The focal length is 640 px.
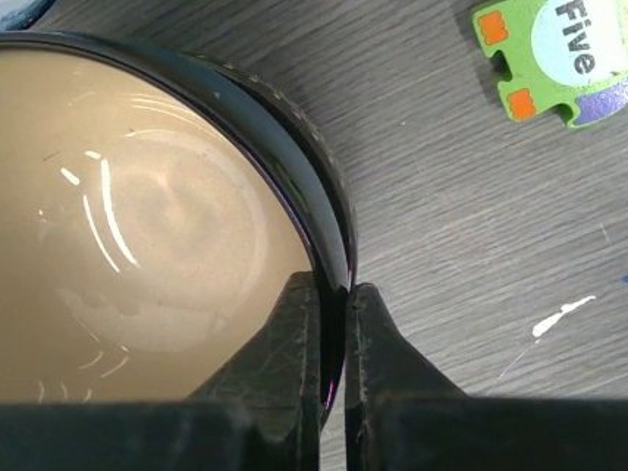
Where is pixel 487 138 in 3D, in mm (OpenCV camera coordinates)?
(60, -33, 215)

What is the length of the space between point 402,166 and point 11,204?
0.124m

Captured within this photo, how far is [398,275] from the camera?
9.49 inches

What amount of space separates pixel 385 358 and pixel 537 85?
0.126m

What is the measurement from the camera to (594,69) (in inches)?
7.19

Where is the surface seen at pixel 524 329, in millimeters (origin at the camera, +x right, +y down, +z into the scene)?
(81, 36, 241)

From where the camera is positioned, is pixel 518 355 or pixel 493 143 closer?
pixel 493 143

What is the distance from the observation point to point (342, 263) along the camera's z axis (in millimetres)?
138

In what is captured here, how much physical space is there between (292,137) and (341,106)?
78 mm

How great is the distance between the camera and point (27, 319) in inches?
7.05

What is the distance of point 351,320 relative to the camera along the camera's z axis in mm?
115

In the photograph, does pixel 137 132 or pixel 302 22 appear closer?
pixel 137 132

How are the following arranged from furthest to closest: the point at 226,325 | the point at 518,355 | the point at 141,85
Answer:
the point at 518,355 > the point at 226,325 > the point at 141,85

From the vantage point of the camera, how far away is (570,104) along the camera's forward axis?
18.8cm

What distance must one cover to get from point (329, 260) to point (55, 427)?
0.095m

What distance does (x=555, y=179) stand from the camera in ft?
0.709

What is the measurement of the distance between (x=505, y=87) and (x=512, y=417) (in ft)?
0.565

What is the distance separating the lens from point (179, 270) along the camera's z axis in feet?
0.606

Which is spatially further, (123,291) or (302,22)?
(302,22)

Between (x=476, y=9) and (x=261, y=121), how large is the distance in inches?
3.74

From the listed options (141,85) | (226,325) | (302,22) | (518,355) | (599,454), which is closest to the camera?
(599,454)

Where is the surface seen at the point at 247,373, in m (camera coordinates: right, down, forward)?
(-0.009, 0.019, 0.091)

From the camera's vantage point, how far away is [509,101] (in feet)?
0.627
